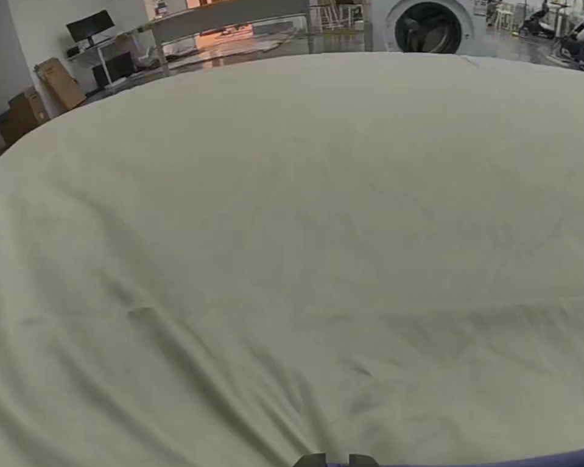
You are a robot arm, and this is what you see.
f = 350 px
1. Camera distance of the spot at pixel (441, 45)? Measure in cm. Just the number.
161.5
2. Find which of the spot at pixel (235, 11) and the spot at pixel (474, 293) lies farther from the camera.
spot at pixel (235, 11)
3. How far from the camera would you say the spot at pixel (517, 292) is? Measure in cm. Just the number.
14.1
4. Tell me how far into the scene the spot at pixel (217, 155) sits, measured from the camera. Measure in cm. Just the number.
29.1
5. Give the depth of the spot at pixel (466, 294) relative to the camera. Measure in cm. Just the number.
14.5
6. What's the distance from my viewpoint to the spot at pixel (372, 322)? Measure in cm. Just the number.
14.5
